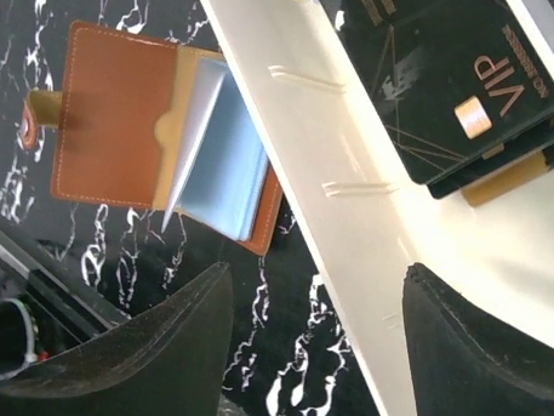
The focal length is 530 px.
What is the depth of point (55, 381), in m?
0.066
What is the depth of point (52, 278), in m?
0.452
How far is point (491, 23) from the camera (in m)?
0.162
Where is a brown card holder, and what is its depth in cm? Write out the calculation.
Location: (116, 112)
Opposite edges: (94, 203), (133, 35)
Span in pixels = sqrt((133 - 94)^2 + (203 - 35)^2) = 172 px
True span: about 10.2 cm
Distance = focal length * true span / span in pixels = 530 * 10.2 / 172 = 31.4 cm
